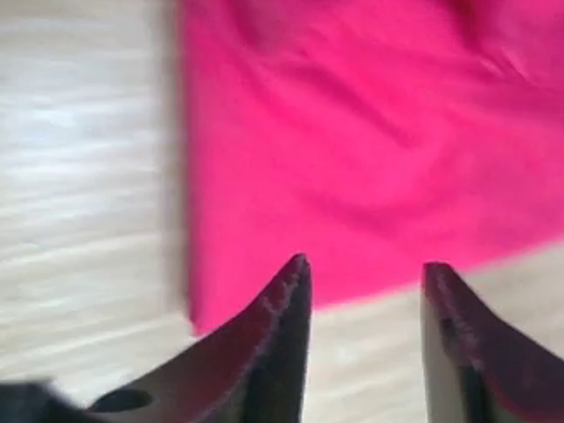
Q: For pixel [465, 210] and pixel [476, 26], how much farther from the camera is the first in meters? Round it.
A: It's 0.06 m deeper.
Q: does the camera sit more than 0.64 m from pixel [137, 215]
Yes or no?
A: no
Q: At what distance from the camera does pixel [183, 267] appear in meters? Round it.
A: I'd say 0.28 m.
Q: What depth would a depth sensor at the camera report for pixel [415, 288] in meters? Round it.
A: I'd say 0.33 m.
Q: Depth to pixel [464, 331], please. Measure in meters. Round it.
A: About 0.10 m from the camera.
Q: What distance separates pixel [51, 325] from the camera in meters? Round it.
A: About 0.27 m from the camera.
Q: Not the pixel distance, the real one: how far is pixel [465, 210] from pixel [183, 267] in meters? Round it.
A: That's roughly 0.13 m.
